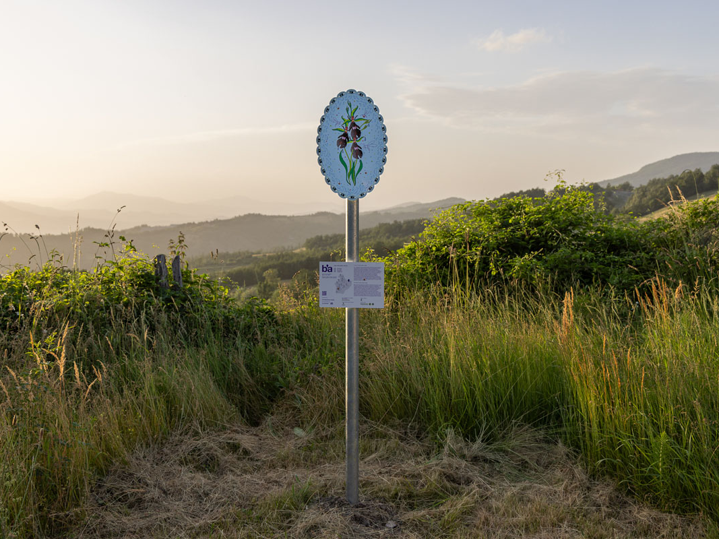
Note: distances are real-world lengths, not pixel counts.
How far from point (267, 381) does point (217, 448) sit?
4.11 ft

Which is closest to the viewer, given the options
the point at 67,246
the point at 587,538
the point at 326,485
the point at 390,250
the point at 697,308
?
the point at 587,538

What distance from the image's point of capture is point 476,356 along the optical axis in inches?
186

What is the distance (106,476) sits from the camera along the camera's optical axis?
3875 millimetres

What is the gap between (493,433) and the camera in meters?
4.31

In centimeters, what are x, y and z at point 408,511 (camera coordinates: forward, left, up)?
(348, -32, -158)

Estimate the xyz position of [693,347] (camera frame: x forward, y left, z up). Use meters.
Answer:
(4.10, -2.54, -0.59)

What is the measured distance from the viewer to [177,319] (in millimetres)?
6815

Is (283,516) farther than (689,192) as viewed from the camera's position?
No

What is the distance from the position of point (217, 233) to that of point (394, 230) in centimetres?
2891

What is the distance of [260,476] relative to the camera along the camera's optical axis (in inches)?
155

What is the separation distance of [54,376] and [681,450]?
4580 mm

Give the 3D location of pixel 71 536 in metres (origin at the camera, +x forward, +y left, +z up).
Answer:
(3.25, 1.78, -1.65)

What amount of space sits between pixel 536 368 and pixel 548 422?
1.47ft

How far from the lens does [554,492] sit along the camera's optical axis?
3579 millimetres

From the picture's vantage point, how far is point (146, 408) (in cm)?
459

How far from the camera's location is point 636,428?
3.69 metres

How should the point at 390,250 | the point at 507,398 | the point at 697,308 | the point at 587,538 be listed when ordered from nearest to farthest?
the point at 587,538 < the point at 507,398 < the point at 697,308 < the point at 390,250

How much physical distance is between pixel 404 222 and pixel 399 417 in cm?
2058

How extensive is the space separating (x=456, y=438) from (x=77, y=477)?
275 centimetres

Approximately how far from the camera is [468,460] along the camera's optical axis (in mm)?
3991

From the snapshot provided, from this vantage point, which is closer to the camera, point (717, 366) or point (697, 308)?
point (717, 366)

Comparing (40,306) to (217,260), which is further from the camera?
(217,260)
